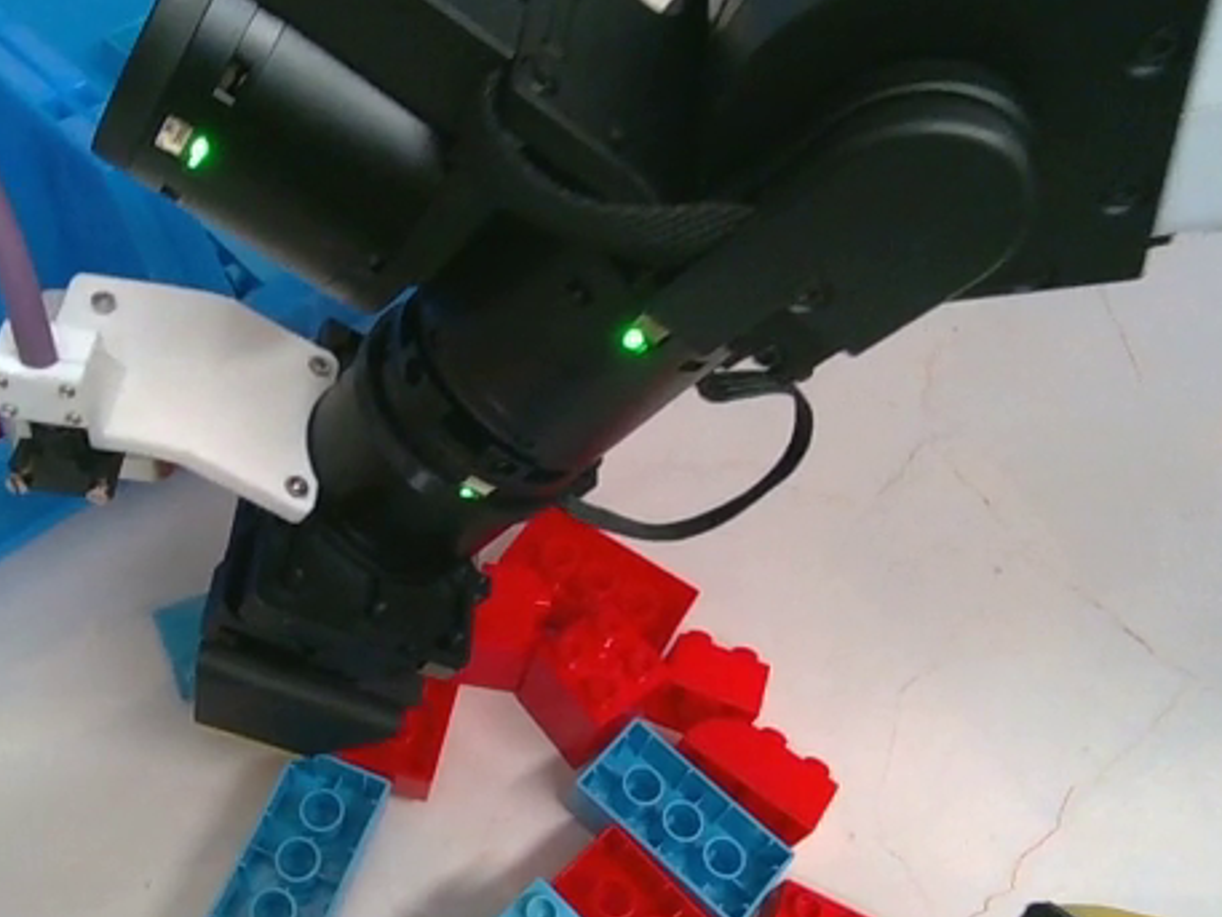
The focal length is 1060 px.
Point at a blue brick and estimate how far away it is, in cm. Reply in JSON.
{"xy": [640, 787], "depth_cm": 33.3}
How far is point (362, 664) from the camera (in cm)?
26.1
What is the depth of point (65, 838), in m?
0.32
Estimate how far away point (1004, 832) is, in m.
0.35
